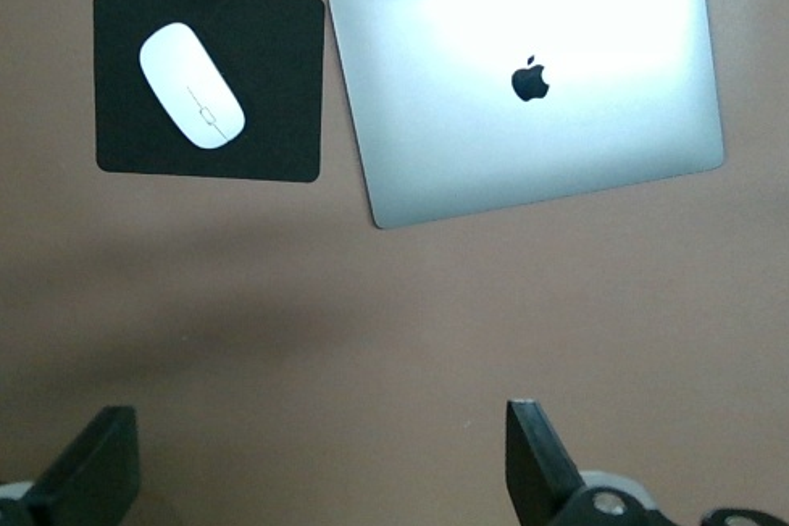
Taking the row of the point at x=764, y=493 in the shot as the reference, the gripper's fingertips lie above it.
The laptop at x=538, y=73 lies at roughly 0.526 metres from the camera.
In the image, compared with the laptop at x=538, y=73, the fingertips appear lower.
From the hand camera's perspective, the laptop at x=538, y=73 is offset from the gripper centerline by 0.121 metres up.
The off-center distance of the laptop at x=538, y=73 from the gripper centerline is 0.156 metres right.
